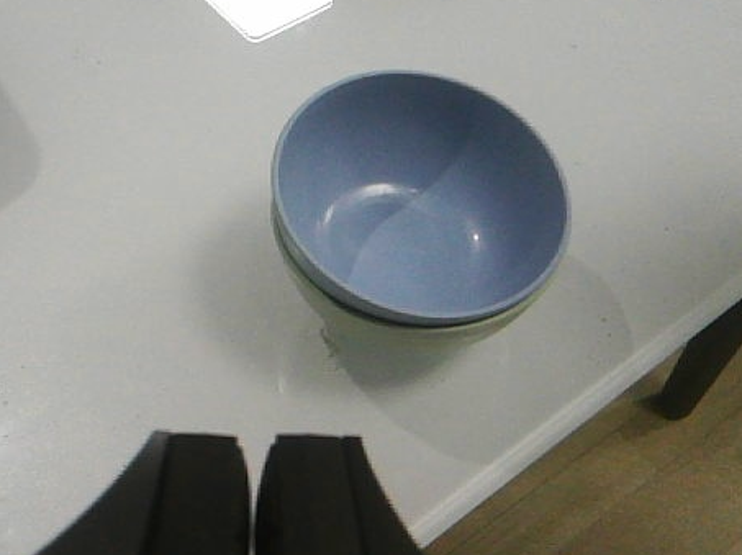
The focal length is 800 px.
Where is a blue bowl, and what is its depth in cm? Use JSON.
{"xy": [418, 207], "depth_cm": 41.6}
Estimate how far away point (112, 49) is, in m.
0.529
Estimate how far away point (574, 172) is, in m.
0.454
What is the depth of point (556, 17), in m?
0.531
